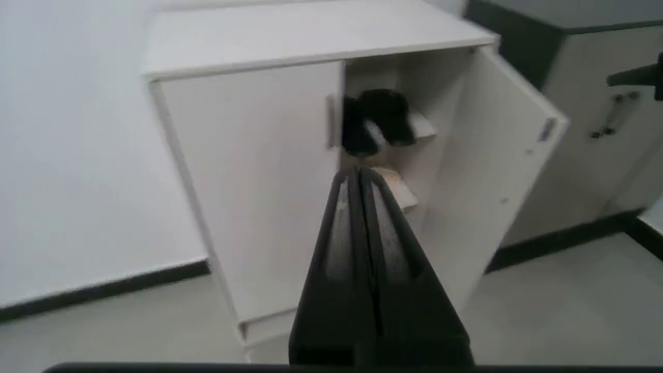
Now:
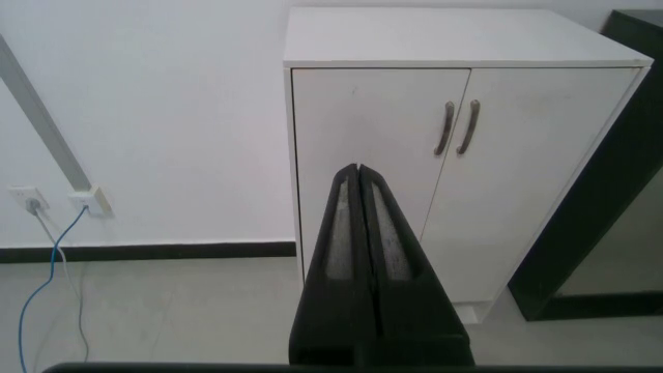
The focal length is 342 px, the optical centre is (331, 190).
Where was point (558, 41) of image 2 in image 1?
[421, 26]
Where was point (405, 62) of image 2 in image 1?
[271, 61]
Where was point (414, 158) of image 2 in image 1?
[307, 155]
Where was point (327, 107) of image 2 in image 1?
[201, 116]
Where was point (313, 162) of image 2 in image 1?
[201, 175]
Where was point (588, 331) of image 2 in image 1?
[510, 287]
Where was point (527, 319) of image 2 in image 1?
hidden
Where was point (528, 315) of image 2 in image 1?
hidden
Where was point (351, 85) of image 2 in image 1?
[220, 91]
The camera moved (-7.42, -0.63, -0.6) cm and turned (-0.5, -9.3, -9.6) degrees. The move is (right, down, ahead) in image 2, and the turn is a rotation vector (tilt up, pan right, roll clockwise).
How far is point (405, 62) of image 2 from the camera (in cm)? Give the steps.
Match in image 1: (271, 61)
Lens distortion: small
Without the rotation = (271, 61) rotated by (0.5, 9.3, 9.6) degrees = (349, 55)
Shift in x = 349 − 405 = -56 px
Pixels from centre = 349 − 331 = 18 px
Depth = (focal length × move right − pixels from centre × move ahead) ÷ shift = (342 × (-7.42) − 18 × (-0.6)) ÷ (-56) = (-2537.64 − (-10.8)) ÷ (-56) = -2526.84 ÷ (-56) = 45.1 cm
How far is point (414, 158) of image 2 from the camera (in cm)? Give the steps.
Match in image 1: (307, 155)
Lens distortion: small
Without the rotation = (307, 155) rotated by (0.5, 9.3, 9.6) degrees = (369, 153)
Shift in x = 369 − 414 = -45 px
Pixels from centre = 369 − 331 = 38 px
Depth = (focal length × move right − pixels from centre × move ahead) ÷ shift = (342 × (-7.42) − 38 × (-0.6)) ÷ (-45) = (-2537.64 − (-22.8)) ÷ (-45) = -2514.84 ÷ (-45) = 55.9 cm
